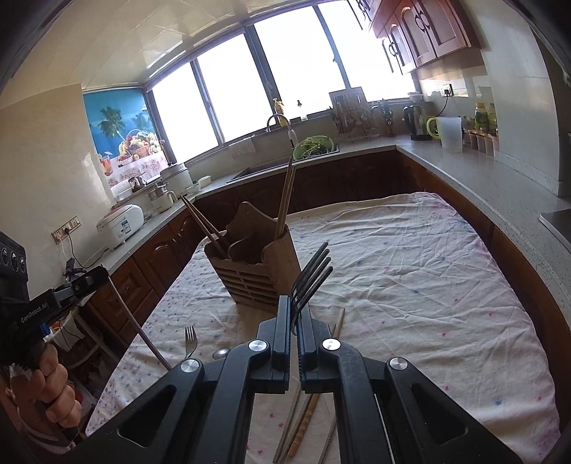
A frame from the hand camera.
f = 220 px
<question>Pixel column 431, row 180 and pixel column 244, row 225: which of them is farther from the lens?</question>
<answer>pixel column 431, row 180</answer>
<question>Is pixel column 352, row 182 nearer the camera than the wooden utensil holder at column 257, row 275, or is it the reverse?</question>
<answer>the wooden utensil holder at column 257, row 275</answer>
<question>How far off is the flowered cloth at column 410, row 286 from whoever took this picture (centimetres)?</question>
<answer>32.3 cm</answer>
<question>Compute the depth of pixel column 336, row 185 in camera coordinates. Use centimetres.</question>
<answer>129.4 cm</answer>
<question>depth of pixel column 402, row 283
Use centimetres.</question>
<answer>33.6 cm</answer>
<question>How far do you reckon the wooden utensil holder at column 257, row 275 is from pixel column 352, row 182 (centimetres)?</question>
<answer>111.3 cm</answer>
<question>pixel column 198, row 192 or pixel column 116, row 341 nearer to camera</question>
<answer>pixel column 116, row 341</answer>
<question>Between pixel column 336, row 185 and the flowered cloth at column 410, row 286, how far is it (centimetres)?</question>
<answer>106.7 cm</answer>
